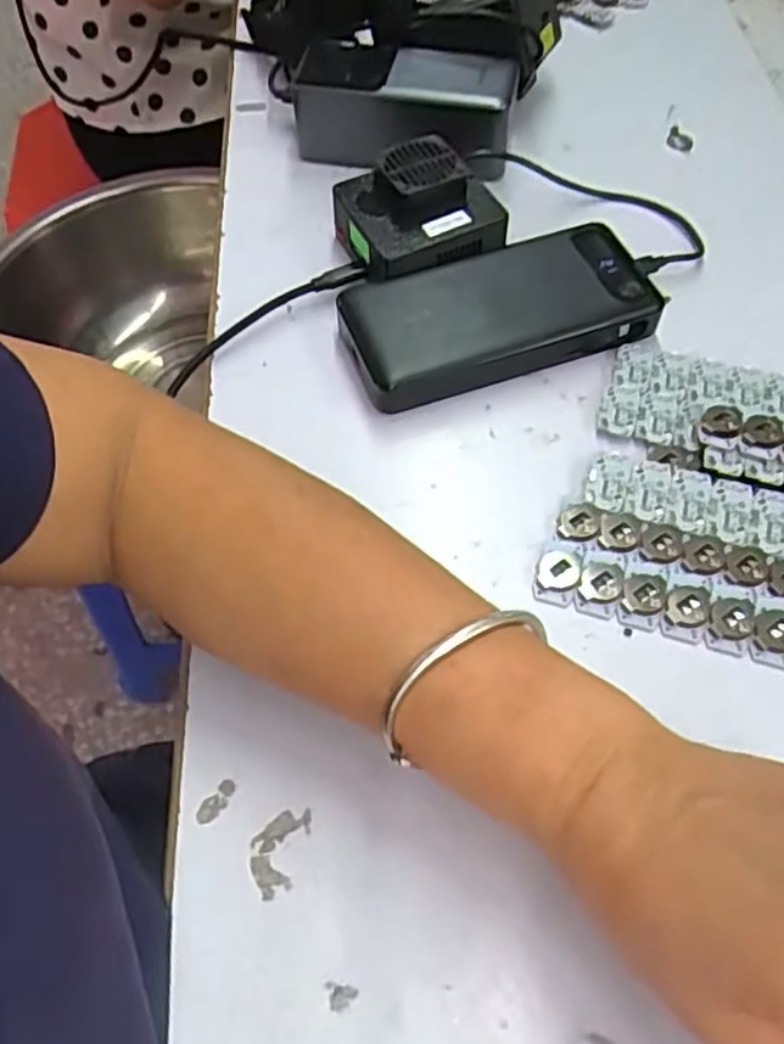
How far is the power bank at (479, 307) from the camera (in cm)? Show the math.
Opposite edges: (354, 362), (646, 276)
Actual span ≈ 15.8 cm
Span in the image = sqrt((646 - 354)^2 + (362 - 276)^2) = 304 px
Focal length ≈ 800 px
Distance from the camera = focal length * actual span / span in the image = 800 * 15.8 / 304 = 41.6 cm
